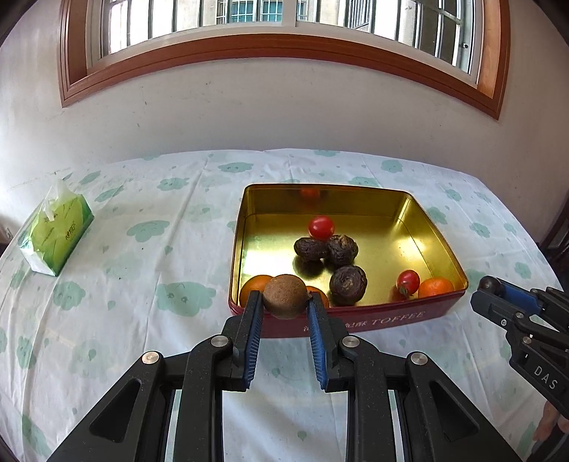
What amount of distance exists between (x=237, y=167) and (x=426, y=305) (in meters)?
0.39

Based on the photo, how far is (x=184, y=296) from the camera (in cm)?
21.4

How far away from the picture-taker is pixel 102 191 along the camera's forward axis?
0.37 meters

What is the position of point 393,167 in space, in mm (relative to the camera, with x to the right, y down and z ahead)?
(250, -148, 471)

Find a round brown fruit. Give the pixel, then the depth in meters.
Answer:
[285,296], 0.109 meters

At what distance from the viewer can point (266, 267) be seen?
0.819ft

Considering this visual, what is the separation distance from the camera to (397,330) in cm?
19.4

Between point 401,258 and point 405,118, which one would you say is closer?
point 401,258

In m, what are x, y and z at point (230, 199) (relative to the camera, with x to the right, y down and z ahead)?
(-0.083, -0.049, 0.347)

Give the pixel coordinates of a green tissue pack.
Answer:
(54, 236)

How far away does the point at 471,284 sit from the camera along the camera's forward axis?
234mm

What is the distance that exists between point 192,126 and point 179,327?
0.56m

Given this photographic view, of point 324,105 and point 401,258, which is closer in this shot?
point 401,258

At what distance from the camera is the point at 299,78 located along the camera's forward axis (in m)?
0.49

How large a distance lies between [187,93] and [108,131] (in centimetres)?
30.6

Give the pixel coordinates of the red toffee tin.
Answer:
[376, 323]

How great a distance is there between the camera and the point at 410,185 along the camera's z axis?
1.386ft

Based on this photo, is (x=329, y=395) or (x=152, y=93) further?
(x=152, y=93)

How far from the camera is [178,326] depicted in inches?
7.39

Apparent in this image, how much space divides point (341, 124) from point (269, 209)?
0.42m
